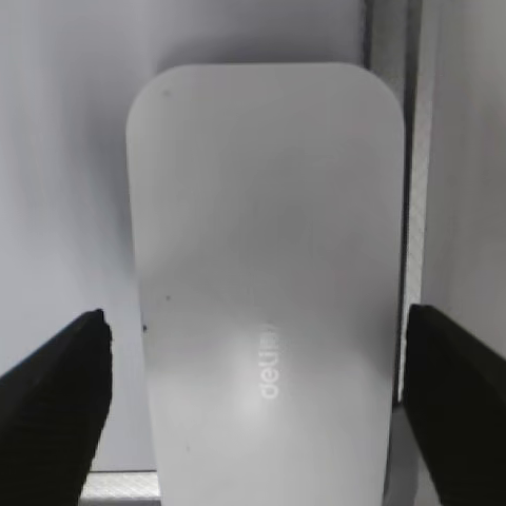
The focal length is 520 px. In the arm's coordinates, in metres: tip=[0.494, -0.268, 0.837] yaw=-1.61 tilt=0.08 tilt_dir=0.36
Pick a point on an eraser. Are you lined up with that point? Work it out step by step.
Eraser: at (268, 274)
Spot straight below the gripper: (255, 332)
Gap right in the image ≈ 0.002 m
Gap up in the image ≈ 0.015 m
Image right, in the arm's axes = (cos(yaw), sin(yaw)) = (cos(-1.61), sin(-1.61)) = (-0.039, -0.999)
Image up, in the arm's axes = (-sin(yaw), cos(yaw)) = (0.999, -0.039)
Move = gap right × image right + gap up × image up = 0.002 × (-0.039, -0.999) + 0.015 × (0.999, -0.039) = (0.015, -0.003) m
New position = tip + move = (0.494, -0.268) + (0.015, -0.003) = (0.509, -0.271) m
Distance to move = √(0.015² + (-0.003)²) = 0.015 m
Lined up (within 0.02 m)? 0.015 < 0.02, so yes
